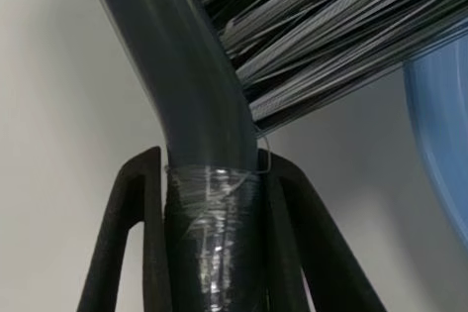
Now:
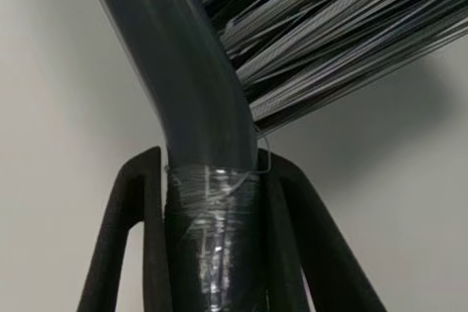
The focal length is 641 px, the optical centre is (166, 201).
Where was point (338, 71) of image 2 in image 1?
on the gripper
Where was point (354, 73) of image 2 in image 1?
on the gripper
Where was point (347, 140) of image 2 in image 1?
hidden
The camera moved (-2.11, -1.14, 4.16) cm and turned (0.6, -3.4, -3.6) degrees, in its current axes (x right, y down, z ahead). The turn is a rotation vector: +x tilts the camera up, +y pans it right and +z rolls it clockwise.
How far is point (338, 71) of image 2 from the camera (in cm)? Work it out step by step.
Match in image 1: it moves with the camera, so can't triangulate
Depth by eye ~ 12.2 cm
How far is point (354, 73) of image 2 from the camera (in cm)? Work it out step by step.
Match in image 1: it moves with the camera, so can't triangulate
Depth by eye ~ 12.2 cm
